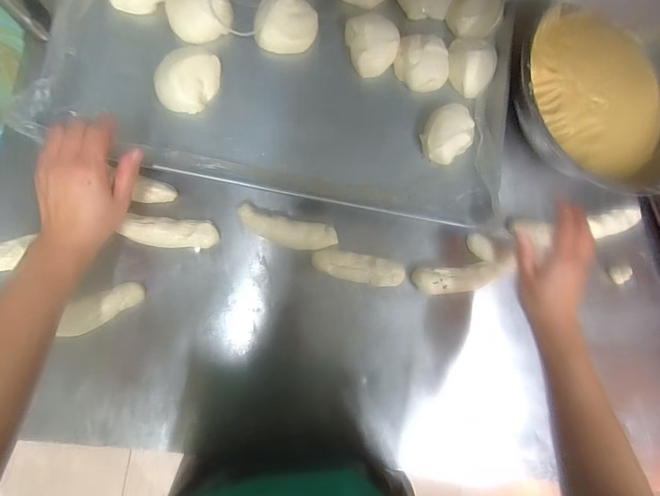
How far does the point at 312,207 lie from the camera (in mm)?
516

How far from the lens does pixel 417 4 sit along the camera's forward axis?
1.790ft

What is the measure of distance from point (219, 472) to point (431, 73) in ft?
2.07

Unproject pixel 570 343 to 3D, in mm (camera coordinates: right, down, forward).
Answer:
(266, 106, 399)

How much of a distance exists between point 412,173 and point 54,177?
1.403ft

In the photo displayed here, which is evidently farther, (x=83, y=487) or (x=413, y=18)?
(x=83, y=487)

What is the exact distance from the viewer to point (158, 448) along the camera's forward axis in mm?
471

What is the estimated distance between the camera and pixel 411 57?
52.7 centimetres

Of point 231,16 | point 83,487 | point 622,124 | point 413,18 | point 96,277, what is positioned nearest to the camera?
point 96,277

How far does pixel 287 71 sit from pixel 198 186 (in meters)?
0.21

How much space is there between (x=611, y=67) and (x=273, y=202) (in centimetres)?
61.1

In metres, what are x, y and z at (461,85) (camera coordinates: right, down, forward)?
(0.200, -0.246, 0.545)

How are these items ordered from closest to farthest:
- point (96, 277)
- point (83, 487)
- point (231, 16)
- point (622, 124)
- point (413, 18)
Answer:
point (96, 277) < point (231, 16) < point (413, 18) < point (622, 124) < point (83, 487)

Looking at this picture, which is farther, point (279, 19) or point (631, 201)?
point (631, 201)

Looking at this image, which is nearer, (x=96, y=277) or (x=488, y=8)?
(x=96, y=277)

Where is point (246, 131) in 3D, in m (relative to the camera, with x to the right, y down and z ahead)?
(-0.118, -0.164, 0.508)

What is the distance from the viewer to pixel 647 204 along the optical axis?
0.60 meters

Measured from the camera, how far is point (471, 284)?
0.52 meters

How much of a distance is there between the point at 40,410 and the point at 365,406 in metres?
0.41

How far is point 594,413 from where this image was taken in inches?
14.45

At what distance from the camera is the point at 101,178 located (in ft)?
1.15

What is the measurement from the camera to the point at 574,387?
0.39 m

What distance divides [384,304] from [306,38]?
394 mm
